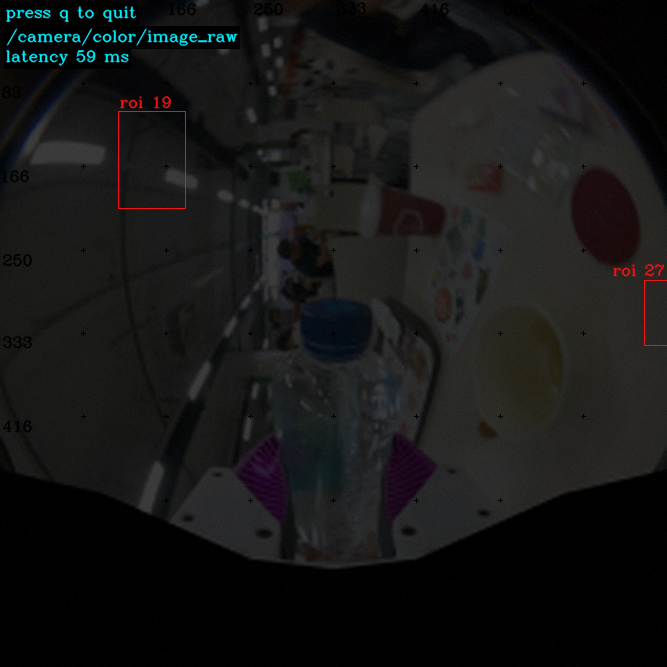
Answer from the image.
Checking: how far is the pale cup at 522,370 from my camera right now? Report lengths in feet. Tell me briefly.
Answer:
Somewhere near 0.6 feet.
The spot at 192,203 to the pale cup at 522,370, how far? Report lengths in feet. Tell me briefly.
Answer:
20.1 feet
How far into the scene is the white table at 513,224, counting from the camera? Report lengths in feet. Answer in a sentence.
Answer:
I'd say 0.7 feet.
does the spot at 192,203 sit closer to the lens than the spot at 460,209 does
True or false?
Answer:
false
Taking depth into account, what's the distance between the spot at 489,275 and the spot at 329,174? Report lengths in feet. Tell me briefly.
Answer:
About 6.3 feet apart.
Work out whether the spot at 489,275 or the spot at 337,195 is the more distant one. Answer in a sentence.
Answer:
The spot at 337,195 sits farther back.
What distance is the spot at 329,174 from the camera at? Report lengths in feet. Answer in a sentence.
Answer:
Its depth is about 5.8 feet.
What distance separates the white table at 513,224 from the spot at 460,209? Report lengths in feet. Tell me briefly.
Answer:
Best guess: 0.4 feet.
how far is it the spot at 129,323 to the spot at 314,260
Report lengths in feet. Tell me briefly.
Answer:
approx 9.3 feet
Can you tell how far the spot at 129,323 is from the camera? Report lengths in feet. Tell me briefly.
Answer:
About 9.4 feet.
